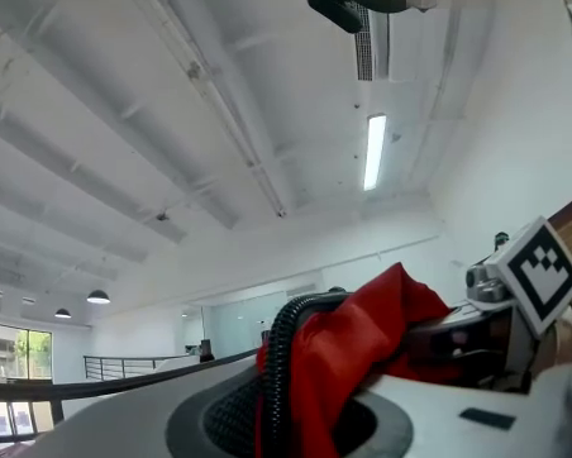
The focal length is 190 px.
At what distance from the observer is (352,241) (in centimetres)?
340.6

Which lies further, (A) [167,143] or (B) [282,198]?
(B) [282,198]

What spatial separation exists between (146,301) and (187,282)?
1.468m

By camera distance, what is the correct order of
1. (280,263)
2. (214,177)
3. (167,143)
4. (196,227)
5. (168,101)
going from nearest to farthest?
(168,101) < (167,143) < (214,177) < (280,263) < (196,227)

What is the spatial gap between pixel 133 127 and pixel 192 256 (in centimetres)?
292.7

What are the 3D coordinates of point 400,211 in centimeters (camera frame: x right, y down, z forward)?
(221.0, -38.3, 342.8)

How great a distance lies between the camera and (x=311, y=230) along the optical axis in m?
3.673

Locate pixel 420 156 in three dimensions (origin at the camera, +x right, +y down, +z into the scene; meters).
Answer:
(2.228, -1.280, 2.795)

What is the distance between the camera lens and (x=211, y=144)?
254.4 centimetres

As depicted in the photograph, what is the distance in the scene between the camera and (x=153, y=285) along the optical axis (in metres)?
4.058

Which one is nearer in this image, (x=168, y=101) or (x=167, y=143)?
(x=168, y=101)

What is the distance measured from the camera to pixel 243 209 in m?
3.864

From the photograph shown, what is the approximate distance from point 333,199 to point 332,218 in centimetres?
42.9

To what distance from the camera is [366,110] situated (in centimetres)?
212.9

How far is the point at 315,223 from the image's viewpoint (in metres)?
3.716

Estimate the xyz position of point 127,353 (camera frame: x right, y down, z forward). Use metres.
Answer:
(-4.433, 3.278, 3.580)

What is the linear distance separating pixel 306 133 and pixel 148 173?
8.226ft

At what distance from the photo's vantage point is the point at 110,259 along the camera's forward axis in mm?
4037

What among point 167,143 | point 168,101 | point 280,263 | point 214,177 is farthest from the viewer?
point 280,263

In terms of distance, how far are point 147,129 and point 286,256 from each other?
299.9 cm

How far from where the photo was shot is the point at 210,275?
12.532 ft

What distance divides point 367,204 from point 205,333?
222.56 inches

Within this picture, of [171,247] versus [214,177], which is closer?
[214,177]
